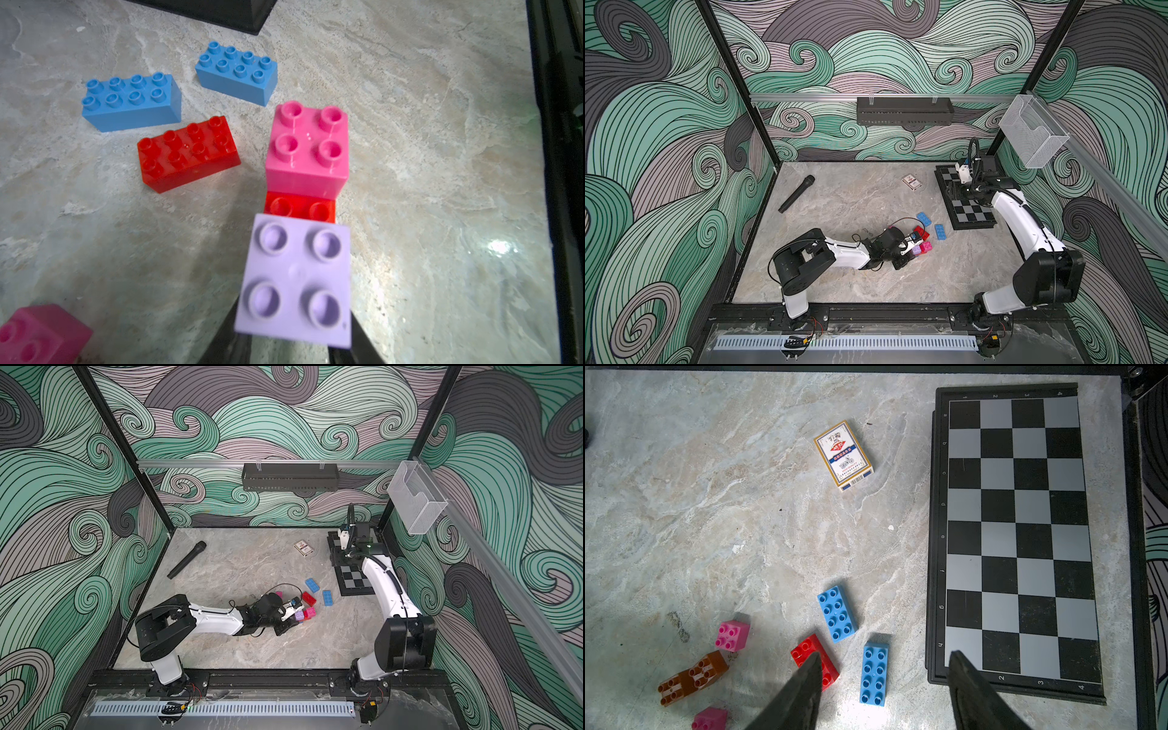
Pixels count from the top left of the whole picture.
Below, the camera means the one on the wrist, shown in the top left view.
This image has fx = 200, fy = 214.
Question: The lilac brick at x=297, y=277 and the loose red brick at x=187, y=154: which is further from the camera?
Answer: The loose red brick

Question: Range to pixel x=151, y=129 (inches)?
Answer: 6.6in

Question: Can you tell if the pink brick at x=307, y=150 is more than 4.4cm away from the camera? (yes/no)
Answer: Yes

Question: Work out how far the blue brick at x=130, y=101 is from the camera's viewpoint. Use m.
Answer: 0.151m

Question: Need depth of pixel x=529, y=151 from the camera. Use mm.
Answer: 172mm

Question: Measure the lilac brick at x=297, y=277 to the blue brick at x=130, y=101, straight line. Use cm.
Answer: 17.3cm

